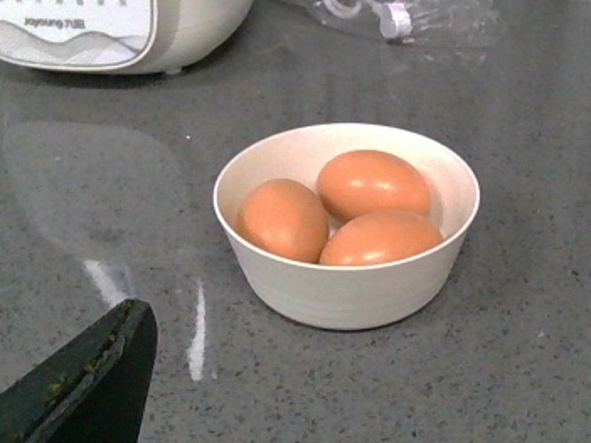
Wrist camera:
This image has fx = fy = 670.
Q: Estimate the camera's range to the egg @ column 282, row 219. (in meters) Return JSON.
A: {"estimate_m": 0.291}
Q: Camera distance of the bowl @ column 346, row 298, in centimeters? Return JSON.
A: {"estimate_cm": 27.0}
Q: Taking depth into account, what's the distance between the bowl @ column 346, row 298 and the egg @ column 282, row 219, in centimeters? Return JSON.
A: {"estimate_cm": 4.6}
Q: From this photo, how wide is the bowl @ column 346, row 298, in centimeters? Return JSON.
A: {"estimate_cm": 10.8}
